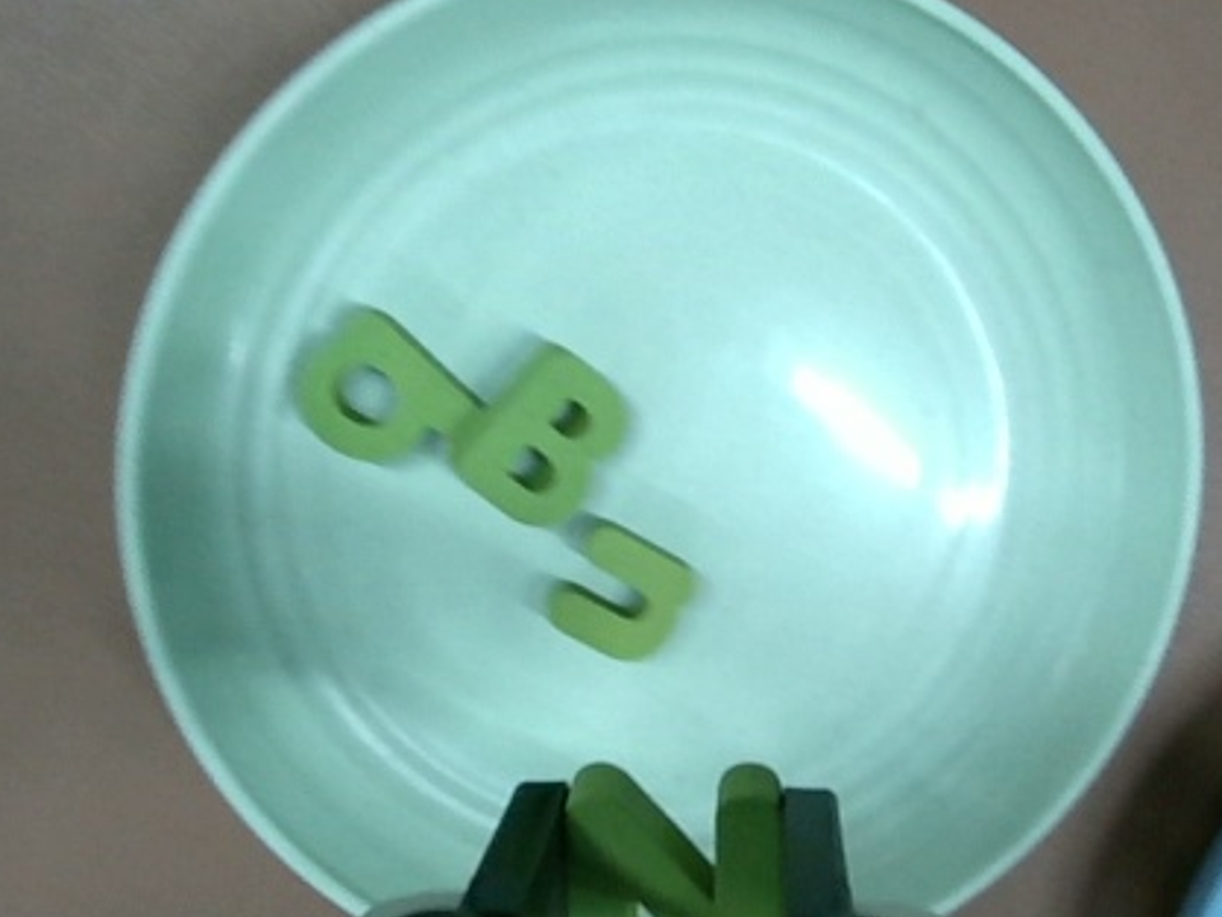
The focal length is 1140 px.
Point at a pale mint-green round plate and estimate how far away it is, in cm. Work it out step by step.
Pixel: (1030, 180)
Edges: (121, 421), (1200, 421)
Span in the image = 1200 - 121 = 1079 px
Actual span ≈ 19.5 cm
Distance from the camera = focal length · actual span / span in the image = 1140 · 19.5 / 1079 = 20.6 cm
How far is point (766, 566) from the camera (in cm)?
23.5
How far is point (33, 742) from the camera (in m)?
0.218
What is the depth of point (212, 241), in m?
0.186
